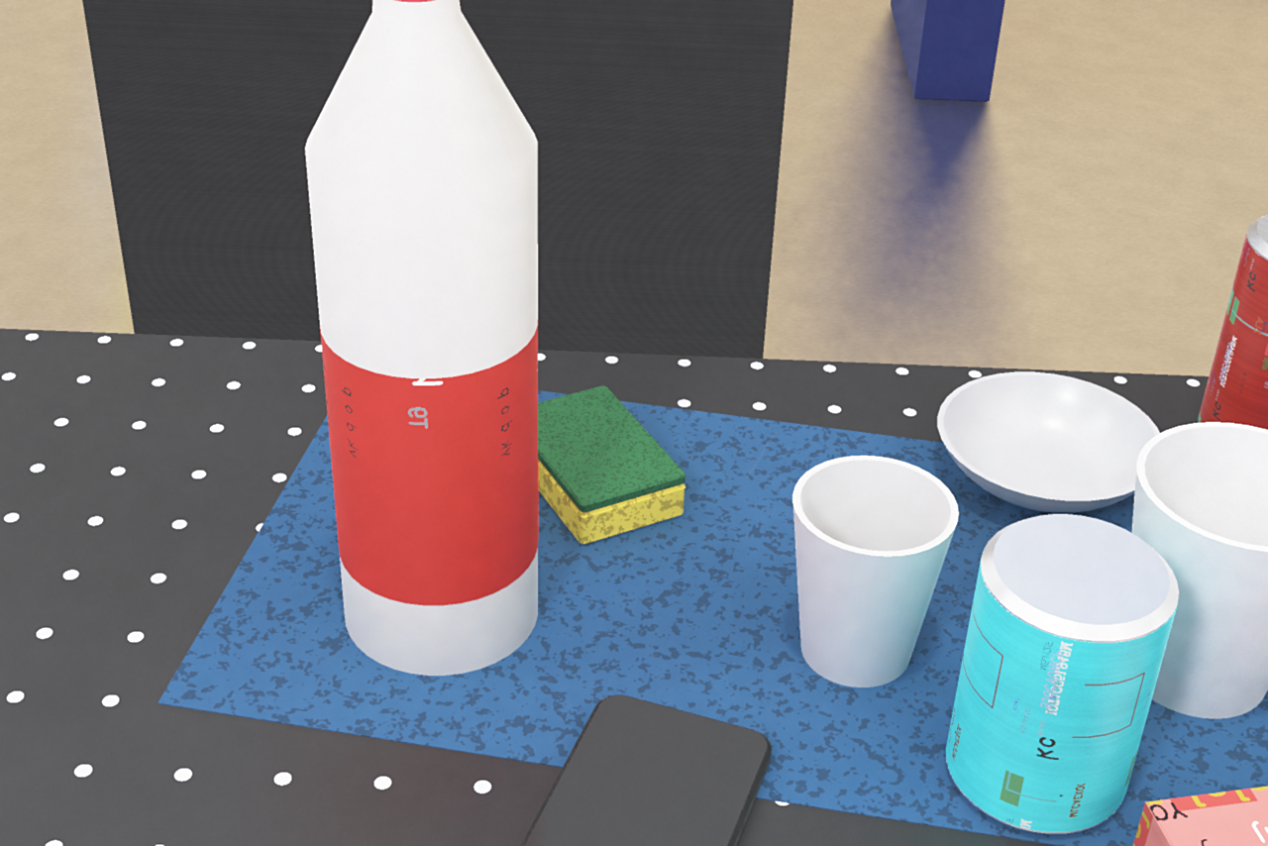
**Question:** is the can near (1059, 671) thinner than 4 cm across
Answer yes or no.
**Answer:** No.

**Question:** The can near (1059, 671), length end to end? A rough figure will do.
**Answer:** 13 cm or so.

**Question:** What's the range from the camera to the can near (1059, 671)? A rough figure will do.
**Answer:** Its depth is about 64 cm.

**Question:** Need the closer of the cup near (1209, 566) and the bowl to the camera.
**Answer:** I'd say the cup.

